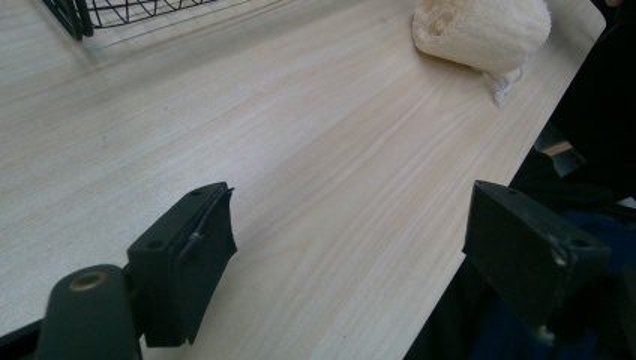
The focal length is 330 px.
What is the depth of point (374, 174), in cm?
18.6
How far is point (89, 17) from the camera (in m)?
0.140
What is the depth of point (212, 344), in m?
0.125
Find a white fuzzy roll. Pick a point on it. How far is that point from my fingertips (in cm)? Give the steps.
Where the fingertips would meet: at (345, 201), depth ≈ 11.4 cm
White fuzzy roll: at (485, 33), depth ≈ 21.9 cm
Ahead = object depth − fingertip depth = 21.9 − 11.4 = 10.5 cm
Right of the fingertips ≈ 10.4 cm
Down from the fingertips ≈ -10.7 cm
Straight-line distance = √(ahead² + right² + down²) = √(10.5² + 10.4² + (-10.7)²) = 18.2 cm
